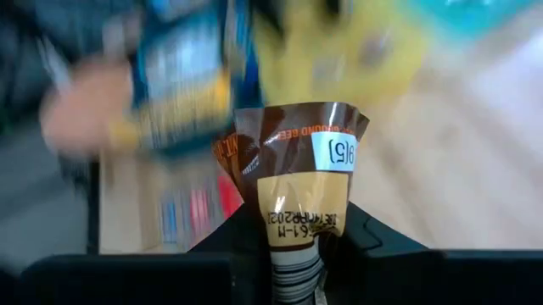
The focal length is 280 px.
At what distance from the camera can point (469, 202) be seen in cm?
26.1

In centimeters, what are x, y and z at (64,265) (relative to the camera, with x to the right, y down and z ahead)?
(-2.6, 1.5, 3.5)

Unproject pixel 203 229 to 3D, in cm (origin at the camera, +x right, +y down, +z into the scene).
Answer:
(-6.8, 8.0, 27.8)

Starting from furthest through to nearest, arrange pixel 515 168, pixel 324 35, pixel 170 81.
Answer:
1. pixel 324 35
2. pixel 170 81
3. pixel 515 168

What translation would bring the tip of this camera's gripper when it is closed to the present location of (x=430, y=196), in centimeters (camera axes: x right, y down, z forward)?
(14.9, 2.7, 16.4)

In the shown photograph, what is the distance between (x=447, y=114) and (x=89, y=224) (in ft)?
1.549

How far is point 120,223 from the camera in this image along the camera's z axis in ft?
1.188

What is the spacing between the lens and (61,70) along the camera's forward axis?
1.461ft

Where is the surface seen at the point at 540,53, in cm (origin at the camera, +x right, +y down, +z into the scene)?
(30.6, -10.9, 30.9)

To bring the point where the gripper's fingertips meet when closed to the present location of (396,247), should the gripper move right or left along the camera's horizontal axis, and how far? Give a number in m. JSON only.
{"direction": "right", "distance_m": 0.017}

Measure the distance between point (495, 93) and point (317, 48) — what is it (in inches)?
8.86

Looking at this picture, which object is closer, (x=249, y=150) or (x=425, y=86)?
(x=249, y=150)

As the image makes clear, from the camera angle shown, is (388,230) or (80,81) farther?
(80,81)

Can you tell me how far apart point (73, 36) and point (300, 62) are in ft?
1.264

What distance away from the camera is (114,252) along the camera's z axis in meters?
0.344

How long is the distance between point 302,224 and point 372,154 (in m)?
0.267

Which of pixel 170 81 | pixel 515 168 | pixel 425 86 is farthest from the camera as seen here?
pixel 170 81

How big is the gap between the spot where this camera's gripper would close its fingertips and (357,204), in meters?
0.202

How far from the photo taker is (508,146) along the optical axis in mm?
274

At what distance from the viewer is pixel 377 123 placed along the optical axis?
326 millimetres

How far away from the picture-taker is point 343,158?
71 mm

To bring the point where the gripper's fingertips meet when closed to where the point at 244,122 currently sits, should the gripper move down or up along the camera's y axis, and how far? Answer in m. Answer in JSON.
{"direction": "up", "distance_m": 0.026}

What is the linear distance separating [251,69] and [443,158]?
9.91 inches

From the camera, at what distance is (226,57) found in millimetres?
357

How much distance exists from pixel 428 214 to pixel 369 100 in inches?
5.89

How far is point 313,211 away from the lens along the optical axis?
0.218 ft

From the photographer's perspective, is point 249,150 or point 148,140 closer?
point 249,150
